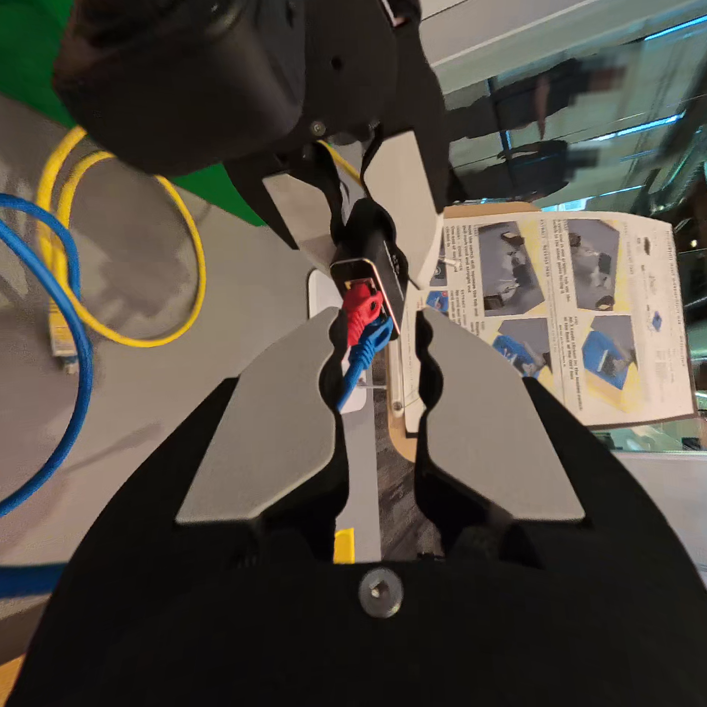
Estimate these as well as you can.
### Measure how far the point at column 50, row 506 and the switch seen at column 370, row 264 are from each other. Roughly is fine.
286 mm.

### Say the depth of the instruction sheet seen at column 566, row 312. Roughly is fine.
457 mm.

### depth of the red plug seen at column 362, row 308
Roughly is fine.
157 mm.

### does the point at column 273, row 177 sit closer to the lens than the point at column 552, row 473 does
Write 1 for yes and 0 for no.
0

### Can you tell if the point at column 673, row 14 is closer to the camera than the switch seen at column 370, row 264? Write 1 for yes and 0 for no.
0

